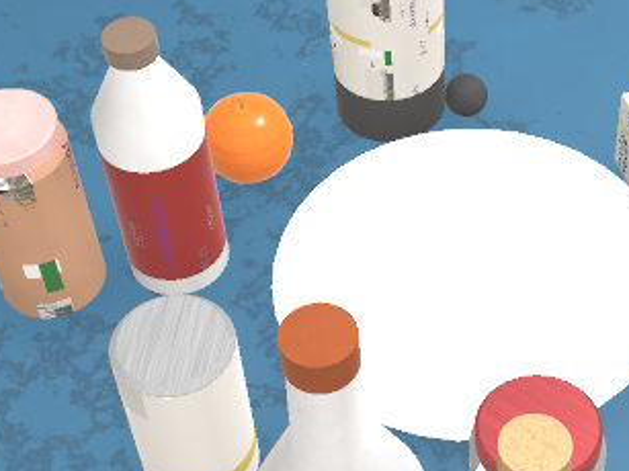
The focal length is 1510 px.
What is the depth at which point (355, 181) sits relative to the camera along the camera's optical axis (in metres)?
0.987

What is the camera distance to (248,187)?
1018 millimetres

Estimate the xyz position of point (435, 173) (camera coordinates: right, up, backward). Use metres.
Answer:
(0.080, 0.041, -0.995)

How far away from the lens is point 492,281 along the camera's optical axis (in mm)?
944

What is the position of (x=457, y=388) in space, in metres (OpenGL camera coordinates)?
(0.085, -0.091, -0.893)

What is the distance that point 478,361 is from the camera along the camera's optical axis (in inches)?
35.63

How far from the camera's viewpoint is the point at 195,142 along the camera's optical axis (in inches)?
34.69

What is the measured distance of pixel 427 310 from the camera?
933 millimetres

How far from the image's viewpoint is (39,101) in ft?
2.878

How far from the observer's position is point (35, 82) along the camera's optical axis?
1101 millimetres

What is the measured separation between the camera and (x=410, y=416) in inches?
34.04
